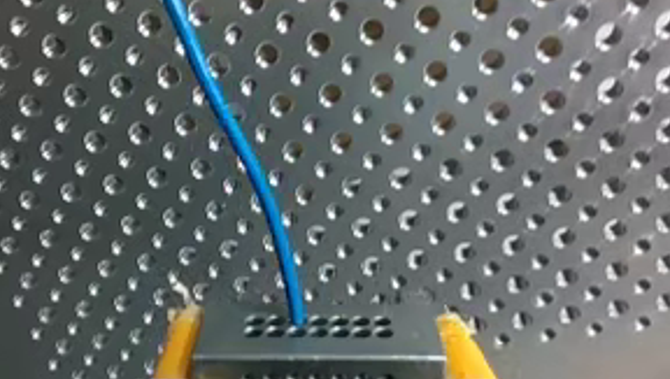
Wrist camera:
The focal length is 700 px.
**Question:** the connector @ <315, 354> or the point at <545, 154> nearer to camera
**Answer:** the connector @ <315, 354>

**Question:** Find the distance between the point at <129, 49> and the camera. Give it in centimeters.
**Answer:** approximately 26.9 centimeters

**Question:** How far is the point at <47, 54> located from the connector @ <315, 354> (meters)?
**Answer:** approximately 0.203 meters

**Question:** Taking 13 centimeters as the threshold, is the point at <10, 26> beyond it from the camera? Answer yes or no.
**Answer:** yes

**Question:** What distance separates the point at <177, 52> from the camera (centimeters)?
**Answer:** approximately 26.8 centimeters

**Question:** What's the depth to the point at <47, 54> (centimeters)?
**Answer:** approximately 27.2 centimeters

